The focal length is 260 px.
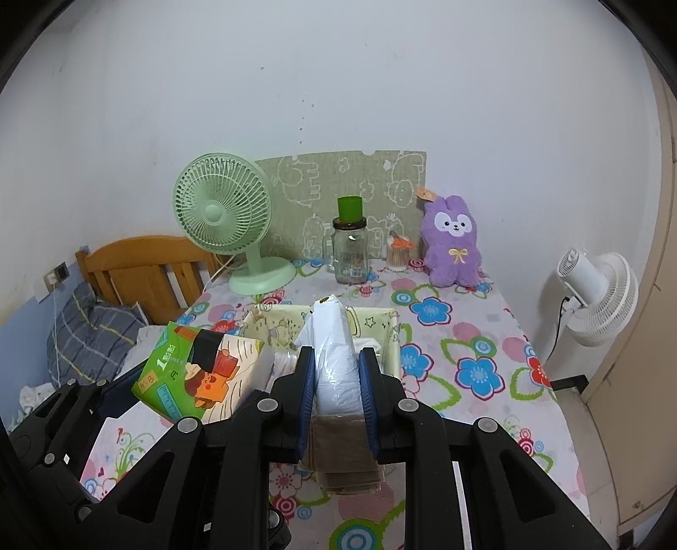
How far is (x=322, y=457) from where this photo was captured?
90mm

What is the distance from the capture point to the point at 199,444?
0.061 meters

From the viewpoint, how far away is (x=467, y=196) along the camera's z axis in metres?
0.573

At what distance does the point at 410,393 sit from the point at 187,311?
0.499 meters

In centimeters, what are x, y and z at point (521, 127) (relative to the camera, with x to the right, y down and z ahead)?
(47.5, -41.5, 44.3)

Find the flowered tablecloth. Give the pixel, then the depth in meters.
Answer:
(466, 368), 0.344 meters

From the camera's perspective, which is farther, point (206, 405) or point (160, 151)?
point (160, 151)

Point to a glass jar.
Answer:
(350, 254)

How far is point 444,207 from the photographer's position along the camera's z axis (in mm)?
552

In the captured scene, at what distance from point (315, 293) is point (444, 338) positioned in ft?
0.936

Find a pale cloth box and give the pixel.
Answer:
[381, 334]

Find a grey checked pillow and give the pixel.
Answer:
[93,339]

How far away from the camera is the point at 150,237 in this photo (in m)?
0.714

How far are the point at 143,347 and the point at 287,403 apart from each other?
0.736m

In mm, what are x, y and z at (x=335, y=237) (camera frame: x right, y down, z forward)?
(-3, -110, 542)

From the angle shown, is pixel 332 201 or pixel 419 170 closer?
pixel 419 170

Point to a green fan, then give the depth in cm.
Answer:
[224, 220], 44.3 cm

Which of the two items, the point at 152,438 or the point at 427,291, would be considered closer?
the point at 152,438

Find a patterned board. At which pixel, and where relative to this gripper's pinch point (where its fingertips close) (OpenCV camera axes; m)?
[339,182], offset (0.005, -0.301, 0.476)

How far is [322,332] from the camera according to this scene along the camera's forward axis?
12.2 cm

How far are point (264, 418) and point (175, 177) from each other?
2.681ft

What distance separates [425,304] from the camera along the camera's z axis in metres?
0.491

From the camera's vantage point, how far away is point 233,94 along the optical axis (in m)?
0.496
